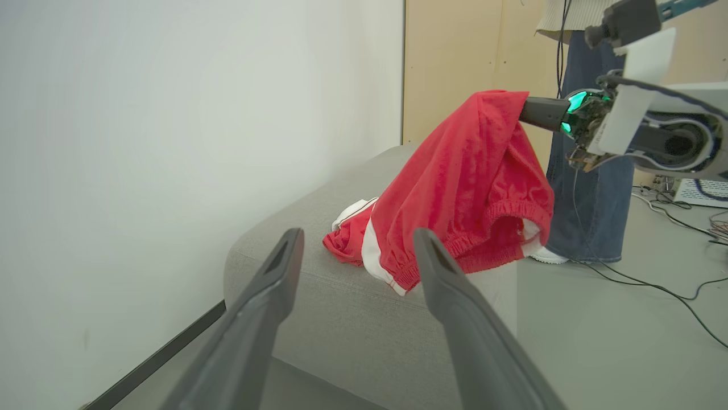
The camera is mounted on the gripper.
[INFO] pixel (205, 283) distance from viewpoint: 30.0 inches.
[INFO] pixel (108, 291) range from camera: 21.7 inches.
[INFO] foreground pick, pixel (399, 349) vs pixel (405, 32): Pixel (399, 349).
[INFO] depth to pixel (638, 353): 24.8 inches.
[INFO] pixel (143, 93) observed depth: 21.8 inches.
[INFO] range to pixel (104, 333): 21.6 inches.
